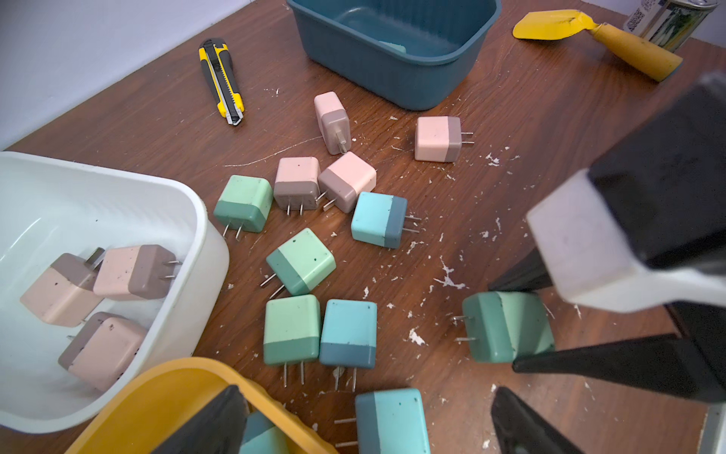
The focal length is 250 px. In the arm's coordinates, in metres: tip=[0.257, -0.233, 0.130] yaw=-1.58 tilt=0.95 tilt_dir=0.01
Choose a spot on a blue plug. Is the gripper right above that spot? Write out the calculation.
Blue plug: at (391, 420)
Spot straight below the gripper: (367, 390)
Offset right in the image: about 0.015 m
Offset up in the image: about -0.016 m
Image right, in the arm's axes = (cos(yaw), sin(yaw)) = (cos(-1.58), sin(-1.58)) = (-0.009, -1.000)
Image up, in the arm's axes = (-sin(yaw), cos(yaw)) = (1.000, -0.009)
Move = offset right * image right + offset up * image up = 0.015 * (-0.009, -1.000) + (-0.016) * (1.000, -0.009) = (-0.016, -0.015) m
New position = tip + move = (0.257, -0.233) + (-0.016, -0.015) = (0.241, -0.248) m
Length of the move = sqrt((-0.016)^2 + (-0.015)^2) = 0.022 m
Lined up (within 0.02 m)? 0.022 >= 0.02, so no
